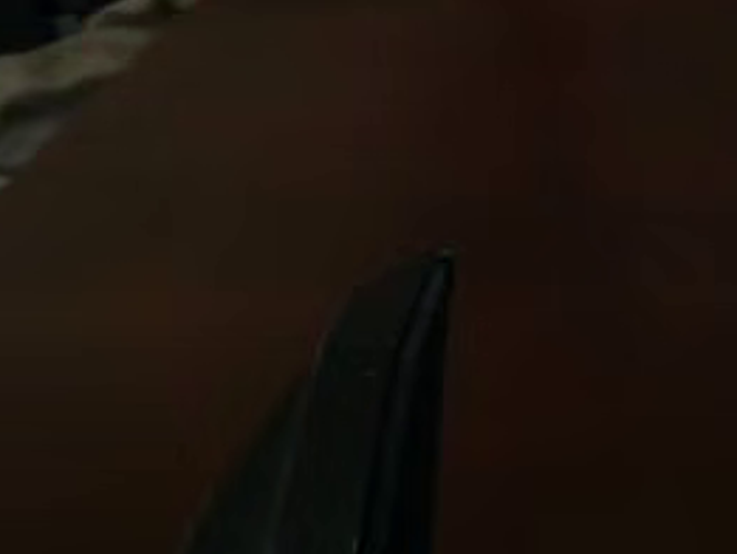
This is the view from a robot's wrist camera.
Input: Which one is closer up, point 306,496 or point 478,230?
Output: Point 306,496.
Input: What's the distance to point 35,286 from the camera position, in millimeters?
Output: 398 millimetres.
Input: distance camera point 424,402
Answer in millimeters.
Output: 86 millimetres.
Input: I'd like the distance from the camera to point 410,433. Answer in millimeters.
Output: 82 millimetres.
